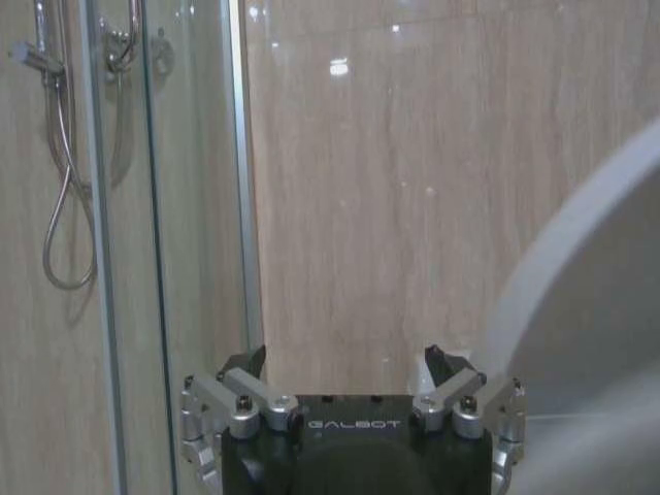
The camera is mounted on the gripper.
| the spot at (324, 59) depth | 89 cm |
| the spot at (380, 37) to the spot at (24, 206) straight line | 103 cm |
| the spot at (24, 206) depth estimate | 93 cm |
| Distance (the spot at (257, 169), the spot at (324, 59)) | 28 cm |
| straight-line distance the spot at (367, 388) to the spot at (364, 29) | 70 cm |
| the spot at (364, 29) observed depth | 87 cm |
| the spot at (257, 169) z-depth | 90 cm |
